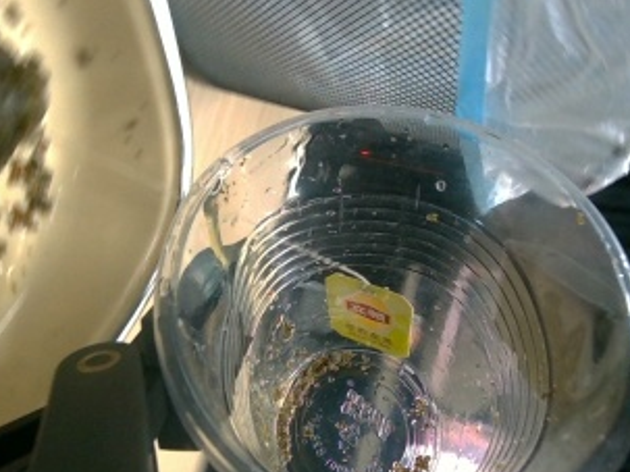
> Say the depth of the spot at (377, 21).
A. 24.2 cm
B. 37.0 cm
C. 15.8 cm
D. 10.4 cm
A
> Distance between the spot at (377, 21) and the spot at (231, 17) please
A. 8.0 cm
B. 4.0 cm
A
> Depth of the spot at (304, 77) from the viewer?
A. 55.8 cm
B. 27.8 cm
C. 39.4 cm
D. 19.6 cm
B
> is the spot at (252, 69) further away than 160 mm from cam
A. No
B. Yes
B
